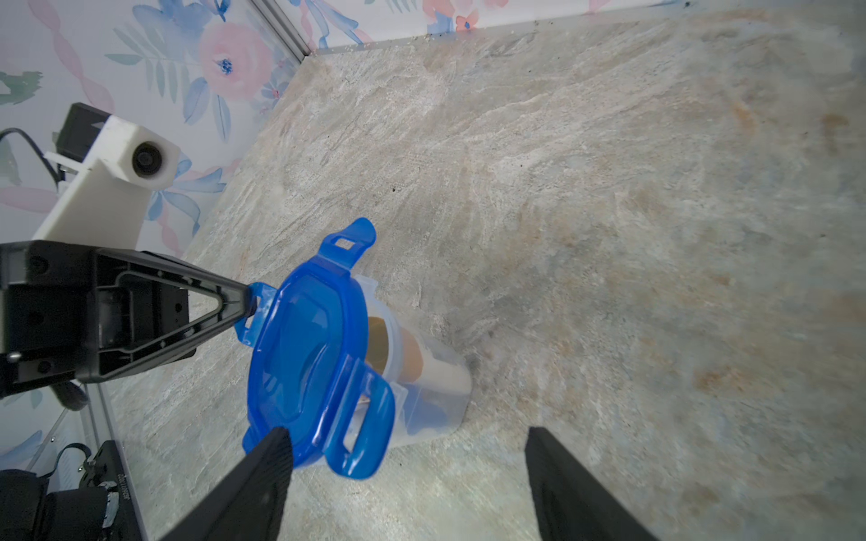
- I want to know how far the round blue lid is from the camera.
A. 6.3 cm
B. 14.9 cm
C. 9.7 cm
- B
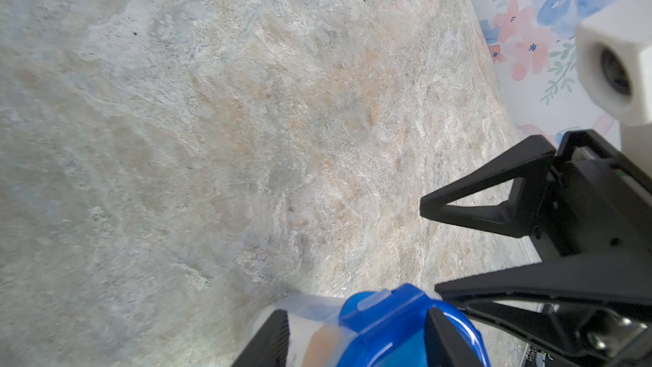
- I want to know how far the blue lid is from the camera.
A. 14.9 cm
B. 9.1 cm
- B
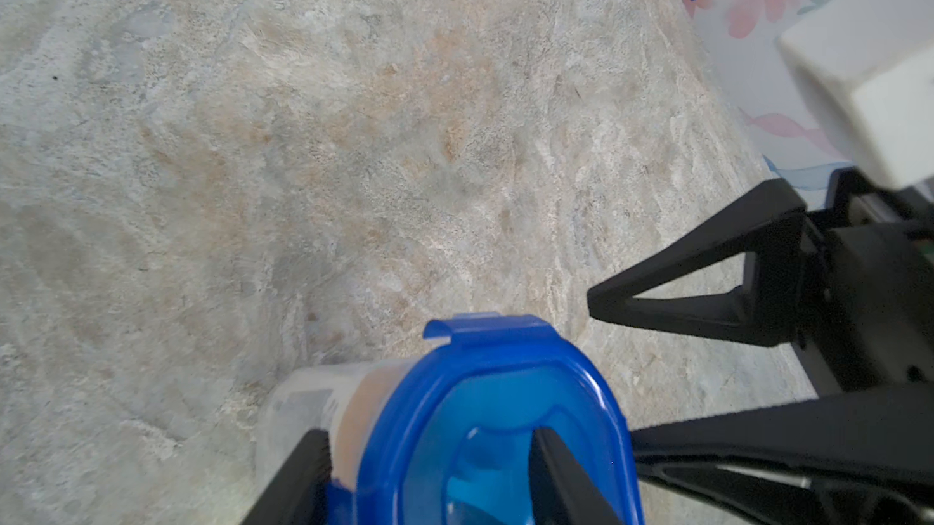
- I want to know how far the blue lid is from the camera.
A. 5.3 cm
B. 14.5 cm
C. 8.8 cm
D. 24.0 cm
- C
